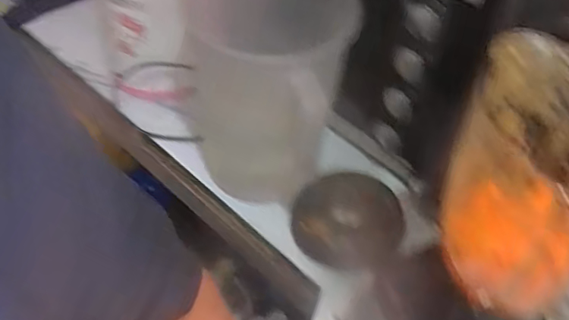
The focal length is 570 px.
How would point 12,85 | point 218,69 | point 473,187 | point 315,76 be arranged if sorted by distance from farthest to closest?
point 218,69 → point 315,76 → point 473,187 → point 12,85

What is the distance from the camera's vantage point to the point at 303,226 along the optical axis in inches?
29.01

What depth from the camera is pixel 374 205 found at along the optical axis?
0.723 m

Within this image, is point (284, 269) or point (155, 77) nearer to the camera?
point (284, 269)

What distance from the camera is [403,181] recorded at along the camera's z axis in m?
0.804

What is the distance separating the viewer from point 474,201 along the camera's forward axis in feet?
1.563

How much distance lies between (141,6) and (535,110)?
0.532 m

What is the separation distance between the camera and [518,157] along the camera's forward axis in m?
0.459

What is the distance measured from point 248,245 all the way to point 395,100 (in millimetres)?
264

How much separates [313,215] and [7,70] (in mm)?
544

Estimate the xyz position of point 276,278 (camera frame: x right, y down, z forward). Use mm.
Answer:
(-10, 151, 717)

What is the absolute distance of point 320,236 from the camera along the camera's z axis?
72.3 centimetres

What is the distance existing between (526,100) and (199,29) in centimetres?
46.6

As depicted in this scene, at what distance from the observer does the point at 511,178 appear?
1.531ft

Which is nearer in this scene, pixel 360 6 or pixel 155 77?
pixel 360 6

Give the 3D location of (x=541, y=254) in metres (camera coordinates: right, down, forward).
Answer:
(0.213, 0.078, 0.468)

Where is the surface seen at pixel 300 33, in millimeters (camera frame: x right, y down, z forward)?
(20, -159, 711)

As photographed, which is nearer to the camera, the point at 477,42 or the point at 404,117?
the point at 477,42

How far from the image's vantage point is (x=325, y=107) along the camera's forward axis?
57.3cm

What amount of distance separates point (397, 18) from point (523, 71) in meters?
0.225

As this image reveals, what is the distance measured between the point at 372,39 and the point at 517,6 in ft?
0.640

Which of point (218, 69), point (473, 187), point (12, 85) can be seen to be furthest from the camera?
point (218, 69)

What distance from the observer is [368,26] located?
0.668 meters
